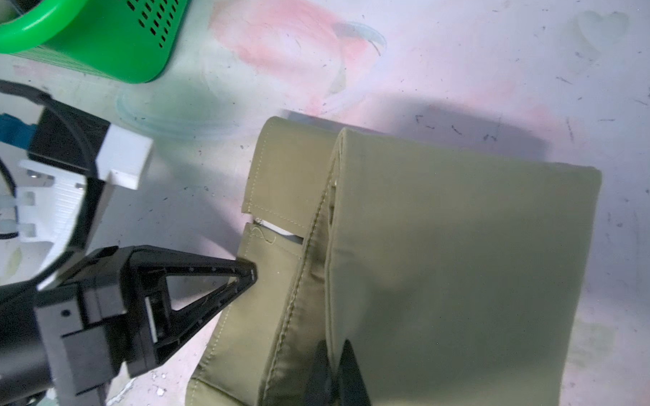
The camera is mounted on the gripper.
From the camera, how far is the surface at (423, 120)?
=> 20.2 centimetres
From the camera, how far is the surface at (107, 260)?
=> 13.5 centimetres
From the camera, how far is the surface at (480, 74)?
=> 20.0 centimetres
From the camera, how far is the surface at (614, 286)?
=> 16.0 centimetres
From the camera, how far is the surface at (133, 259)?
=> 14.0 centimetres
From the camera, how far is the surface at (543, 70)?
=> 19.2 centimetres
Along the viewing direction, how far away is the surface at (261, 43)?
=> 24.1 centimetres
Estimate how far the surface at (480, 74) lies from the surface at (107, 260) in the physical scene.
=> 28.7 centimetres
